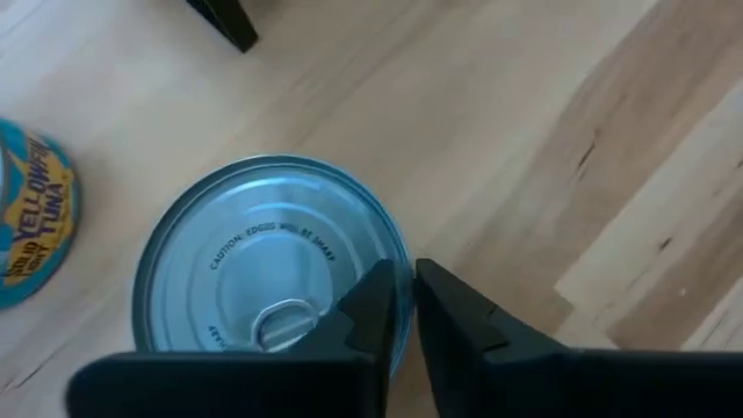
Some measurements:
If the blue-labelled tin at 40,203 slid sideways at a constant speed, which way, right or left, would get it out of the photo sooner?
left
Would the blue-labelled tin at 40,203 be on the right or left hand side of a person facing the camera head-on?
right
